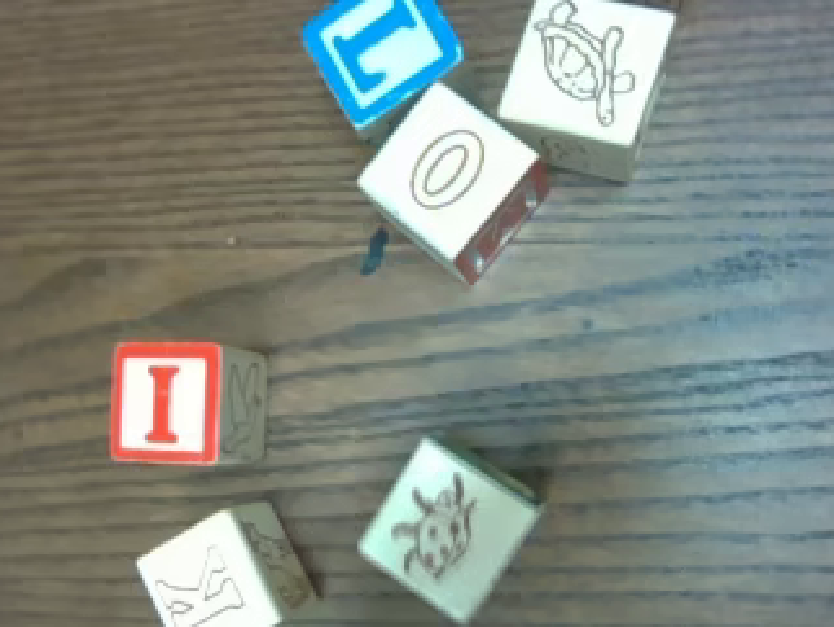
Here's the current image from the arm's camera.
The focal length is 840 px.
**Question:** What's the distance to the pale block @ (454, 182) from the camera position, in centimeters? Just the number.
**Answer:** 18.7

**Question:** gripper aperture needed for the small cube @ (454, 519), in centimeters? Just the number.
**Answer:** 3.0

